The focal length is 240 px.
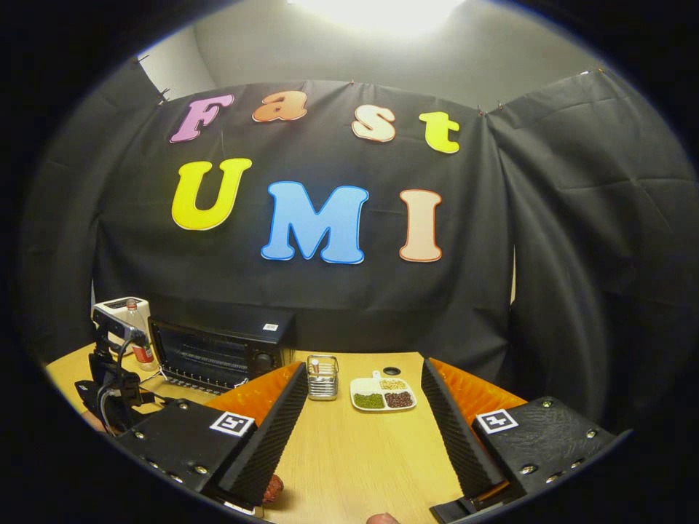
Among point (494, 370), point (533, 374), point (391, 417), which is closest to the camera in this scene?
point (391, 417)

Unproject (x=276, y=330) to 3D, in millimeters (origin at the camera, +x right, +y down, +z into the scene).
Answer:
(-160, 167, 469)

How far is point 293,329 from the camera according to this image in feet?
1.991

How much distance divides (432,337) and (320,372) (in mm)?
484

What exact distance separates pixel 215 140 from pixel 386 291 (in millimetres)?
997

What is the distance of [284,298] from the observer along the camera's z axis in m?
0.764

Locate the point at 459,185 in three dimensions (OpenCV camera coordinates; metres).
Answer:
(0.450, -0.363, 0.851)

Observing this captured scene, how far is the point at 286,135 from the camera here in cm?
78.4

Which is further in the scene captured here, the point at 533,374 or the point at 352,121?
the point at 352,121

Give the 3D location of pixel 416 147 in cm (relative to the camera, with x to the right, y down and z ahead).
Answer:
(27.4, -55.4, 85.4)

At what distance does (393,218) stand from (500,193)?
21.35 inches

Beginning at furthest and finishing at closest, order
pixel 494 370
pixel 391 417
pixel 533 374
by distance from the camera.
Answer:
pixel 494 370 → pixel 533 374 → pixel 391 417

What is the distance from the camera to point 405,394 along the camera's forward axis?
0.468 metres

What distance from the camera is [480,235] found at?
0.824 meters

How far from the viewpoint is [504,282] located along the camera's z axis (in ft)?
2.618

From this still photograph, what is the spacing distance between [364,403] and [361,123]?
1101 mm

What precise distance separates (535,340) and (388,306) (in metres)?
0.607

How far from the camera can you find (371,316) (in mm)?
788

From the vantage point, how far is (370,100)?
2.812ft

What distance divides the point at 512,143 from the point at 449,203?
0.572 meters

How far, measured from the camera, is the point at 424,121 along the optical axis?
2.885 feet
